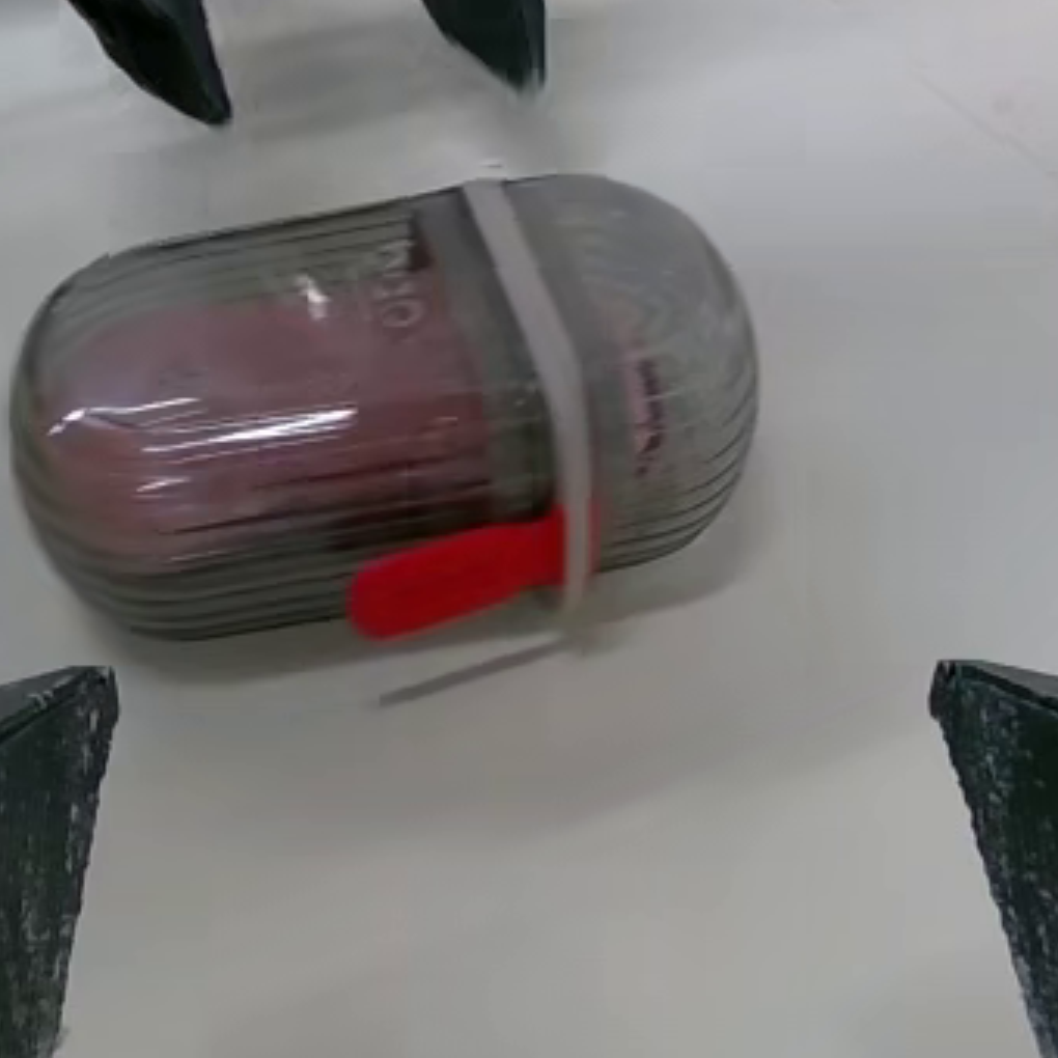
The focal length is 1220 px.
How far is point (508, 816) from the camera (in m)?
0.167
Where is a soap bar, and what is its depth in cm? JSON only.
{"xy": [266, 412], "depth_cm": 17.2}
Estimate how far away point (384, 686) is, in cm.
18.9
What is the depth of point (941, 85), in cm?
31.4
